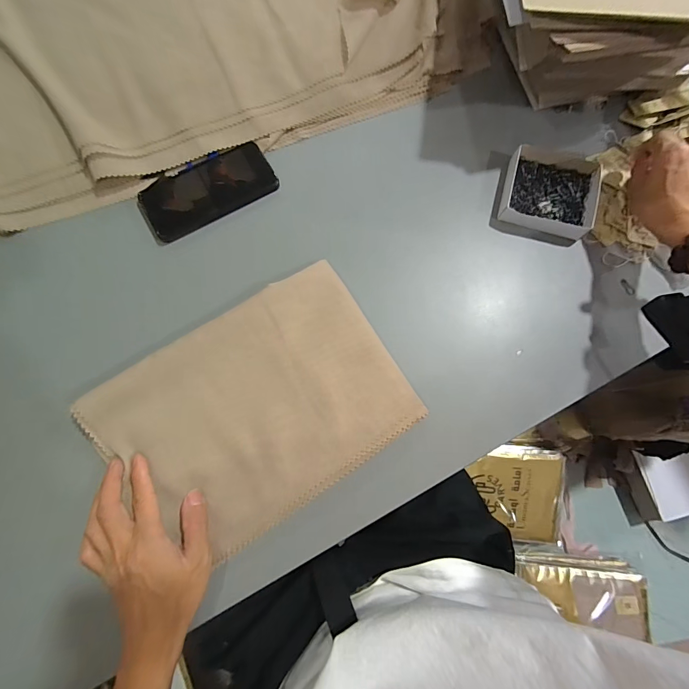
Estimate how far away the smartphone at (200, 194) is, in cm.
43.4
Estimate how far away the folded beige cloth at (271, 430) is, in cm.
35.9
